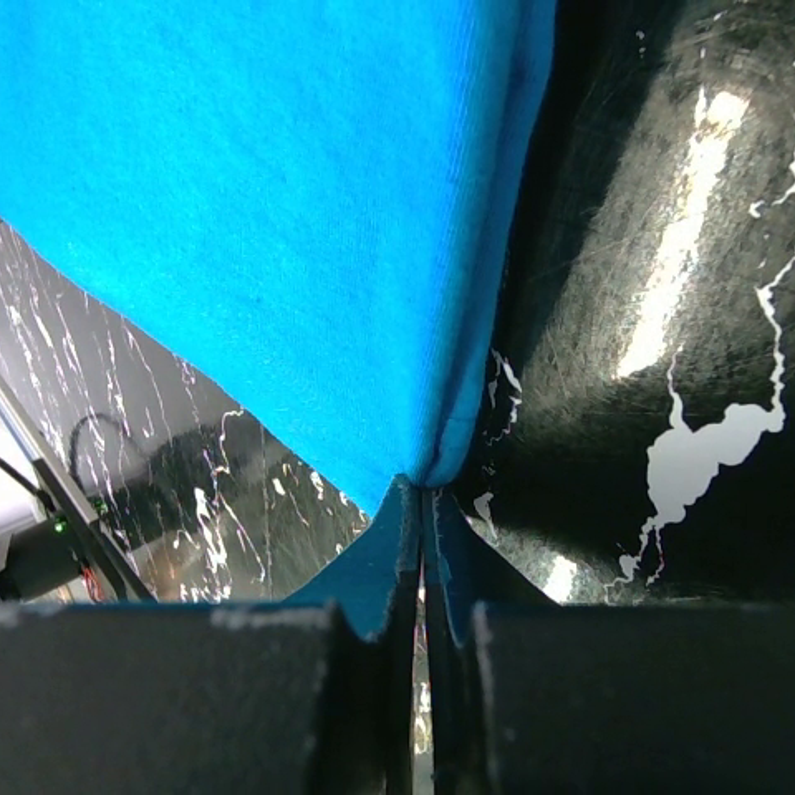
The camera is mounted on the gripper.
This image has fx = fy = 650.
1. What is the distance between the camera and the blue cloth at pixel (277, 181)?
4.8 inches
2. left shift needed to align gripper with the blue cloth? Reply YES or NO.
YES
